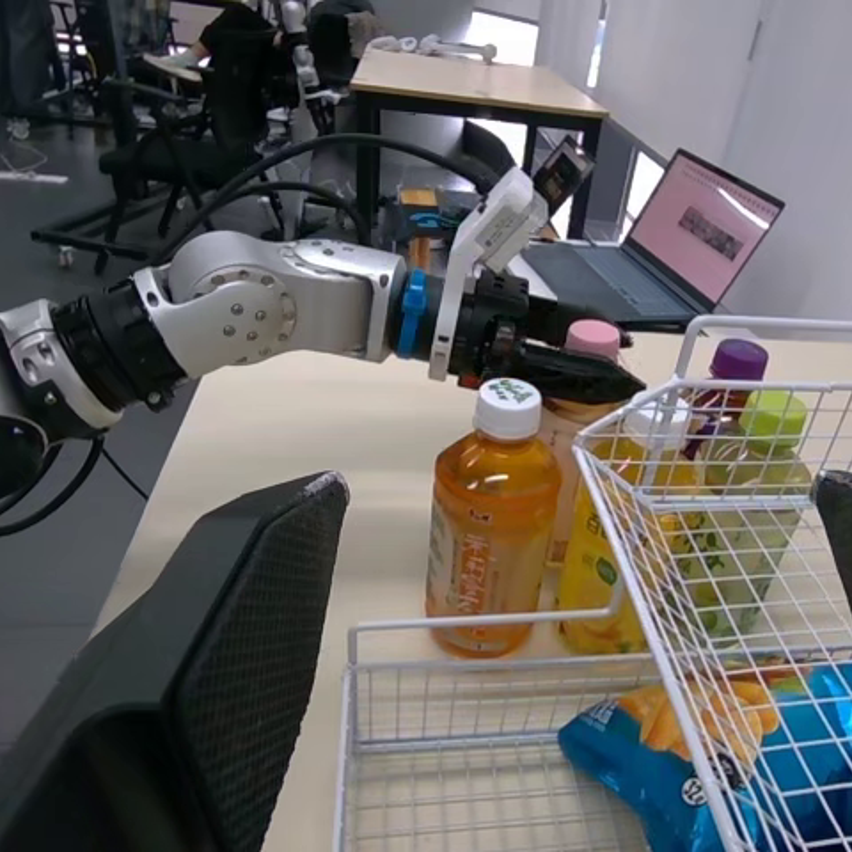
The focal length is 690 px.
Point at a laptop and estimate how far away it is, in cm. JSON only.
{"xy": [703, 220], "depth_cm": 109.9}
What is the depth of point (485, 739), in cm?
35.9
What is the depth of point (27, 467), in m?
0.321
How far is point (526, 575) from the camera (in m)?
0.377
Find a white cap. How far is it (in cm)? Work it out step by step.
Location: (506, 412)
Opposite edges: (476, 409), (540, 409)
Size in the image = 540 - 476 = 64 px
Real size: about 3.1 cm
Depth = focal length * real size / size in the image = 690 * 3.1 / 64 = 33.4 cm
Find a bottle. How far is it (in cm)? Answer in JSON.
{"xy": [496, 478], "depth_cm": 34.2}
